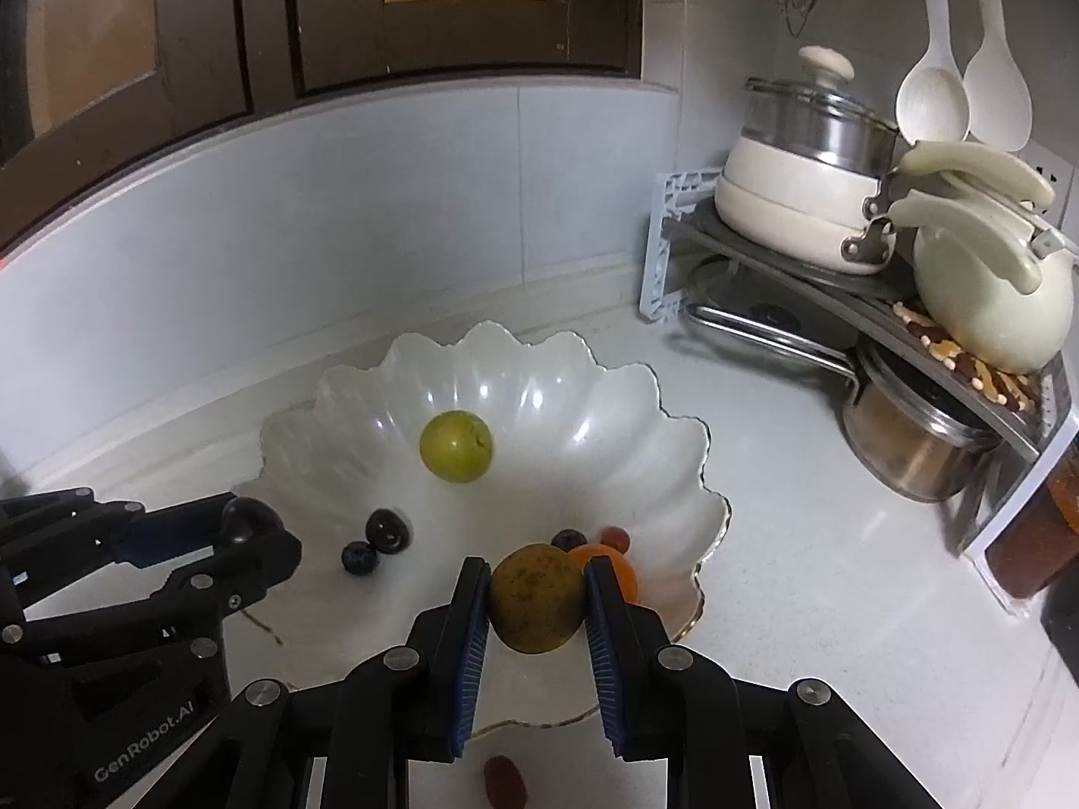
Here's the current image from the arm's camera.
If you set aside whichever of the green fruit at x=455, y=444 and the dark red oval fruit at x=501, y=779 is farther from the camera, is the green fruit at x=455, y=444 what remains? no
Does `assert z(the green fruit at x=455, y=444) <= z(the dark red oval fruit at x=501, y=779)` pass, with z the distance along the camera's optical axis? no
